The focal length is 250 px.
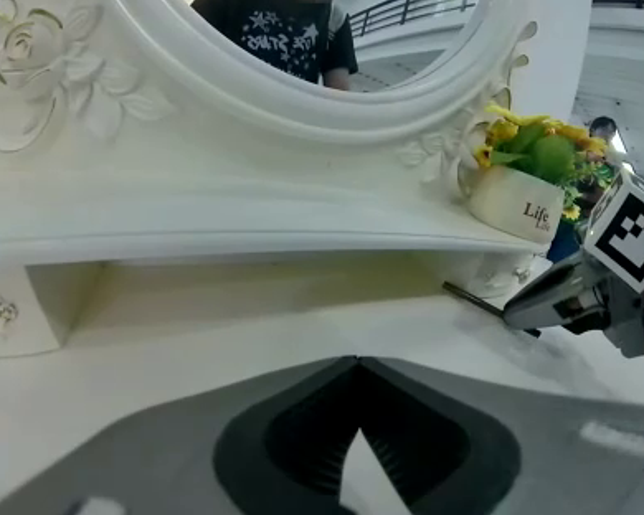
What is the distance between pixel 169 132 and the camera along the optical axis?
17.8 centimetres

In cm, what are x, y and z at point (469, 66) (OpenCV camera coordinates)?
(17.4, -23.1, 21.9)

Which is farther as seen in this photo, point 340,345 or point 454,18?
point 454,18

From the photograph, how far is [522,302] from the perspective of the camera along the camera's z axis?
21.0 cm

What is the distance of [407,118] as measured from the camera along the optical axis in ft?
0.748

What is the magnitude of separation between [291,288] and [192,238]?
0.446 feet

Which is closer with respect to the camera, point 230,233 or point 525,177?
point 230,233

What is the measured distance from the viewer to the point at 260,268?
26.0 cm

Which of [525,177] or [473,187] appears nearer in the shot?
[525,177]

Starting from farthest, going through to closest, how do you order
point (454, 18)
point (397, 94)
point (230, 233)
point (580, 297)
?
point (454, 18)
point (397, 94)
point (580, 297)
point (230, 233)

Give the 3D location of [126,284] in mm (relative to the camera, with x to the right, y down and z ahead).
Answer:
(-171, 26, 194)

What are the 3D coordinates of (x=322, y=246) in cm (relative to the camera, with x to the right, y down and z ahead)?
(0.0, -0.6, 15.3)

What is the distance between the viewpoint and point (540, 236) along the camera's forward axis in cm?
24.3

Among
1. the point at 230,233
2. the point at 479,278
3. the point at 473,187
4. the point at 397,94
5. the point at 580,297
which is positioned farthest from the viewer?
the point at 473,187

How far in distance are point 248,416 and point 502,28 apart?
449 millimetres

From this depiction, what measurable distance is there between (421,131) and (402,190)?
0.076 meters

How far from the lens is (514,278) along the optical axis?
286 millimetres

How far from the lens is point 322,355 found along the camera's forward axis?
18.2cm

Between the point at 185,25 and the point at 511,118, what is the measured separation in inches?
13.17

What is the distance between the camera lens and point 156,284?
20.6cm

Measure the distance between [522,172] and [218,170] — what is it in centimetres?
34.0

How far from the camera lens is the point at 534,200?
0.228 metres

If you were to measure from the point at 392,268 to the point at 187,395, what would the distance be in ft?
0.850
